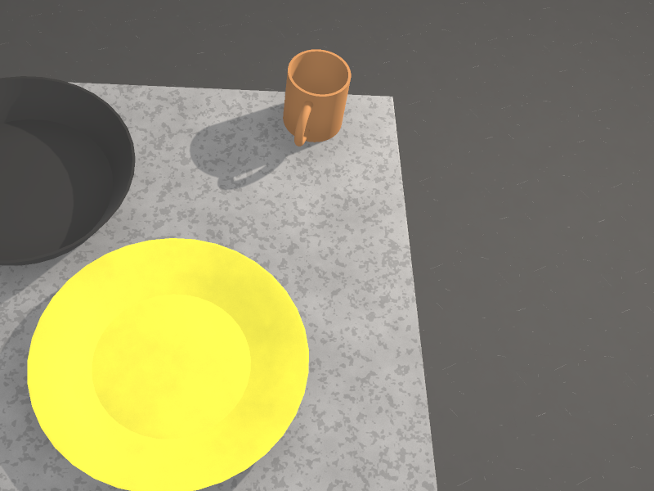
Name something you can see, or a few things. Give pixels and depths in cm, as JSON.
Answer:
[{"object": "plate", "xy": [167, 366], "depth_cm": 80.0}]

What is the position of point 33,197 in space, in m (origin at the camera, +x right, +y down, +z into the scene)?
(-0.311, -0.051, 0.884)

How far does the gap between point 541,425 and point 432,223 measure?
51.5 cm

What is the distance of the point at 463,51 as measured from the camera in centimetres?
223.7

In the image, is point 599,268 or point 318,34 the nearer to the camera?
point 599,268

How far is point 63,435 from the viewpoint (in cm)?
73.8

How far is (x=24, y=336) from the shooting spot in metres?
0.804

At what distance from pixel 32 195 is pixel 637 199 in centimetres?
157.1

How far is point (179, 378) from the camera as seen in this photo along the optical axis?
0.795 meters

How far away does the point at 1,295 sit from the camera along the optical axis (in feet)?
2.705

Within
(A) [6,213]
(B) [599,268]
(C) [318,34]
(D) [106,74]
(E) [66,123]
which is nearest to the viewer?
(A) [6,213]

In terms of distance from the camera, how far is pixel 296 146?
38.02 inches

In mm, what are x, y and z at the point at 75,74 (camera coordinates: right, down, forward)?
(-617, -420, 2042)

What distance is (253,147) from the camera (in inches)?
37.69

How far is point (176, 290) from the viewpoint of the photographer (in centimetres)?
84.3

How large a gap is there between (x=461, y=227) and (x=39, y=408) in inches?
52.22

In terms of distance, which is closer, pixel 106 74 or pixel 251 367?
pixel 251 367

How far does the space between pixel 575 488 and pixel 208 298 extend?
1.078 meters
